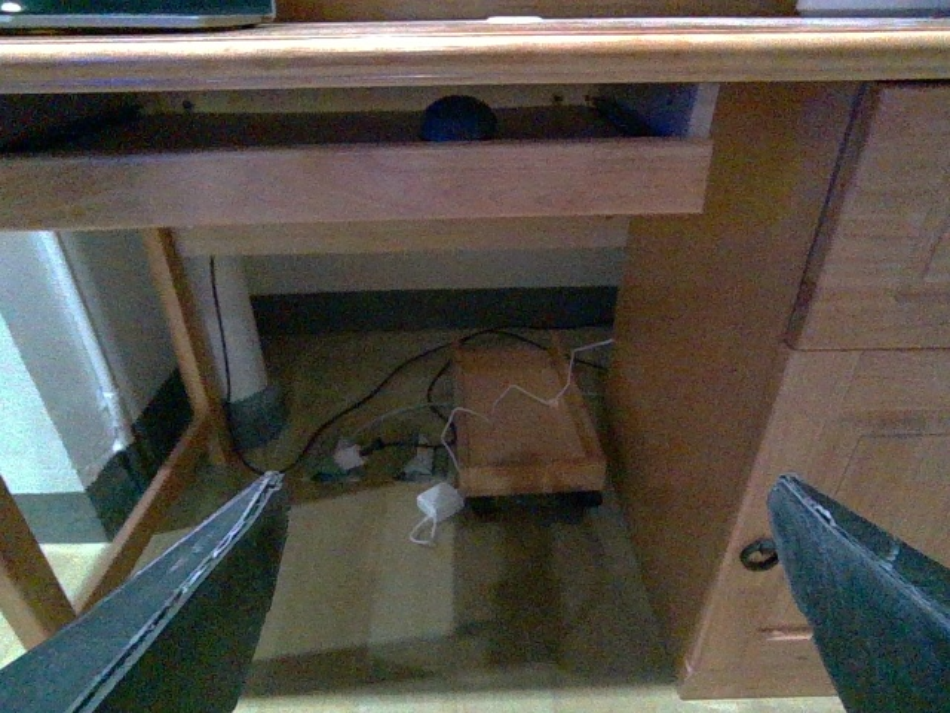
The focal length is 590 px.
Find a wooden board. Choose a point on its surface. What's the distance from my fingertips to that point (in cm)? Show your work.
Where the fingertips would meet: at (522, 496), depth: about 10.0 cm
Wooden board: at (536, 446), depth: about 110.1 cm
Ahead = object depth - fingertip depth = 110.1 - 10.0 = 100.1 cm
Right of the fingertips: about 10.5 cm
Down from the fingertips: about 13.1 cm
Distance = sqrt(ahead^2 + right^2 + down^2) = sqrt(100.1^2 + 10.5^2 + 13.1^2) = 101.5 cm
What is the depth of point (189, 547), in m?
0.078
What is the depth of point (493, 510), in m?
1.067
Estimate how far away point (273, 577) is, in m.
0.094
